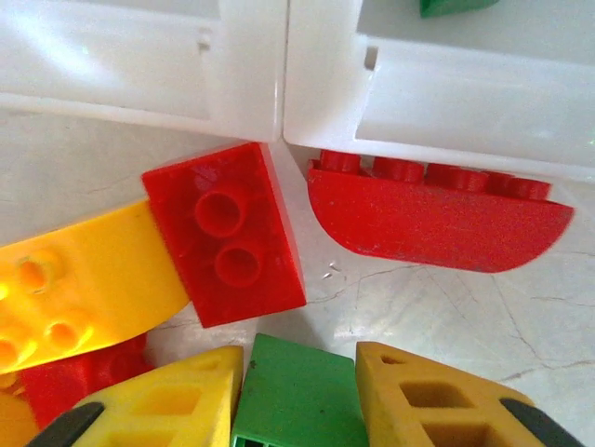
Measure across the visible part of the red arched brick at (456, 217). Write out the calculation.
Physical span ≈ 6.1 cm
Opposite edges: (309, 196), (562, 232)
Span in pixels = sqrt((562 - 309)^2 + (232 - 196)^2) = 256 px
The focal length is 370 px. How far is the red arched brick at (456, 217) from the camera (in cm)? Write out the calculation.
Depth = focal length * physical span / span in pixels = 370 * 6.1 / 256 = 8.8 cm
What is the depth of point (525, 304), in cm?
12.5
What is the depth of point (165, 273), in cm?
9.9
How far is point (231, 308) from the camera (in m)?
0.105
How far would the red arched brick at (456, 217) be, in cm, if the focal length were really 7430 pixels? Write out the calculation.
Depth = focal length * physical span / span in pixels = 7430 * 6.1 / 256 = 177.0 cm
